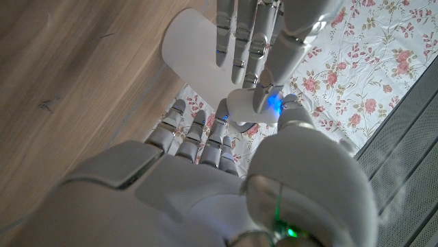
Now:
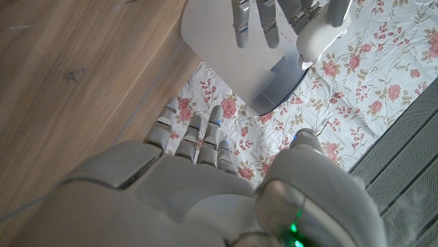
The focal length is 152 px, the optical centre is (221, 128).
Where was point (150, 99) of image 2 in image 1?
[134, 118]
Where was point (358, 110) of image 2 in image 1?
[339, 123]
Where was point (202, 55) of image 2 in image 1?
[183, 76]
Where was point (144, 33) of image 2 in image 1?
[123, 60]
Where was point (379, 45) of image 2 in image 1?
[353, 63]
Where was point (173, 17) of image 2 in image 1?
[153, 44]
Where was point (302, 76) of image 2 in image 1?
hidden
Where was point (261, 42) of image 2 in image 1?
hidden
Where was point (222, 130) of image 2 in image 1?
hidden
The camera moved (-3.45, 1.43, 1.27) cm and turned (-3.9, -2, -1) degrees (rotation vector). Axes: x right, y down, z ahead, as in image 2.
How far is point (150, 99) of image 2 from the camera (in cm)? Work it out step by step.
Same point in image 1: (134, 118)
Lens distortion: small
Corrected for the turn = (134, 118) rotated by (3.9, 2, 1) degrees = (141, 106)
Disparity in x = 141 - 150 = -9 px, too small to triangulate
Estimated depth ≈ 44.6 cm
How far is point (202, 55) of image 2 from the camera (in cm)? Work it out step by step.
Same point in image 1: (183, 76)
Lens distortion: small, but non-square pixels can throw off triangulation
Estimated depth ≈ 35.2 cm
